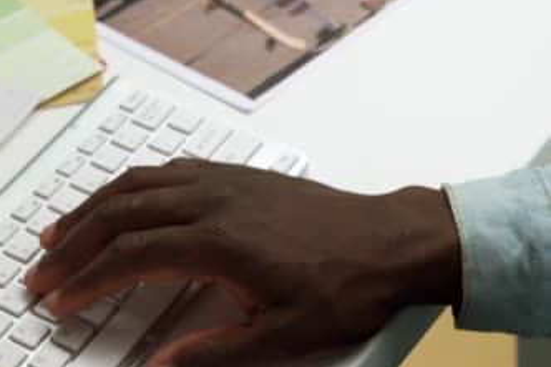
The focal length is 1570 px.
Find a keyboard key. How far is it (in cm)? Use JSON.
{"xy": [206, 140], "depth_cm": 74.8}
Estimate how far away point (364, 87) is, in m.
0.791
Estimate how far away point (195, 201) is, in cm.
69.7
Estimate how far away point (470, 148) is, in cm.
75.4
